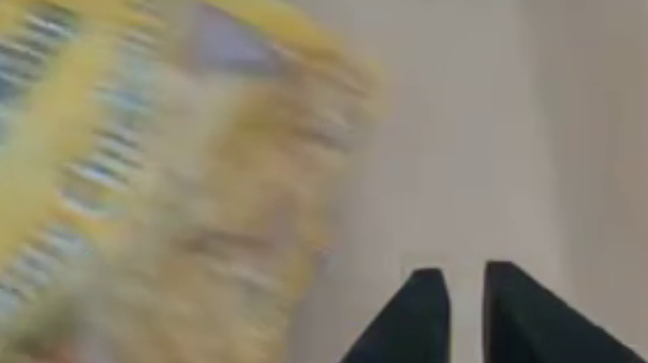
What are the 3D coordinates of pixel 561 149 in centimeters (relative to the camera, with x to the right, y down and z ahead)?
(7.4, -1.0, 23.0)

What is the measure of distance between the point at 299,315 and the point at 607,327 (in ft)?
0.312

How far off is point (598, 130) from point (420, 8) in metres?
0.068

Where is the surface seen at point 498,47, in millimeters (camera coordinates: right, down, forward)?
(54, -41, 230)

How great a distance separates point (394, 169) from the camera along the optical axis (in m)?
0.221

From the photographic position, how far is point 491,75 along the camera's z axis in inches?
9.01

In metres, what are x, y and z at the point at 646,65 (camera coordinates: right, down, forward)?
(0.105, -0.038, 0.238)

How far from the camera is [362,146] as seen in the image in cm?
22.0

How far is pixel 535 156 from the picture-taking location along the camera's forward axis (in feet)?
0.749

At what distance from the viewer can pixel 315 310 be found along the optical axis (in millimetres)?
213

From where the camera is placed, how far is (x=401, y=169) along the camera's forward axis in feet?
0.726

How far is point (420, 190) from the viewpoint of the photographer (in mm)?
221

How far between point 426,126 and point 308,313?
6.5 cm

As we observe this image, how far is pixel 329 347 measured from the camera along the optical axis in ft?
0.697

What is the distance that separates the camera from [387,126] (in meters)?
0.222
